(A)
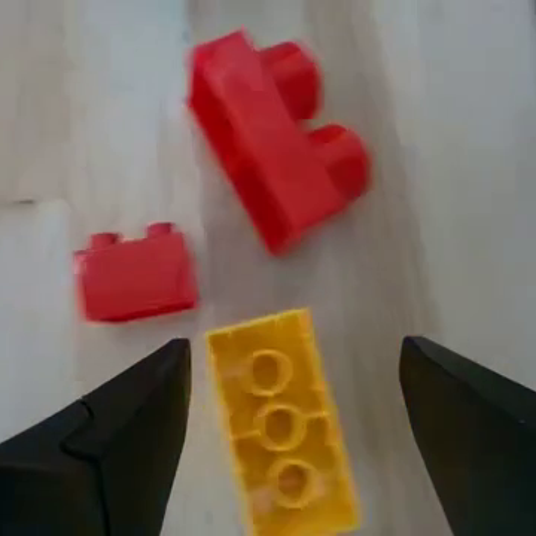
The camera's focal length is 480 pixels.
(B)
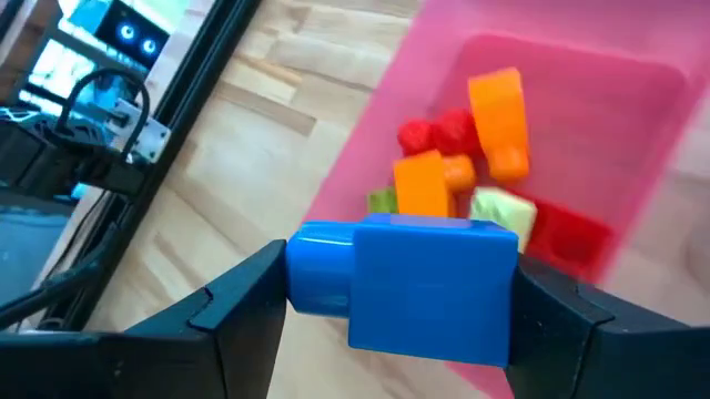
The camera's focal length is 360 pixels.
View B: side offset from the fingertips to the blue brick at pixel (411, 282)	0.3 centimetres to the right.
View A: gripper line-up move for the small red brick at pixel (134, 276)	4.3 centimetres to the left, then 1.0 centimetres up.
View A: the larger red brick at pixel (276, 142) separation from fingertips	6.5 centimetres.
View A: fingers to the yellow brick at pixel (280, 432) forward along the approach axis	1.8 centimetres.
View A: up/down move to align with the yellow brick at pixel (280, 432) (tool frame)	3.5 centimetres down.
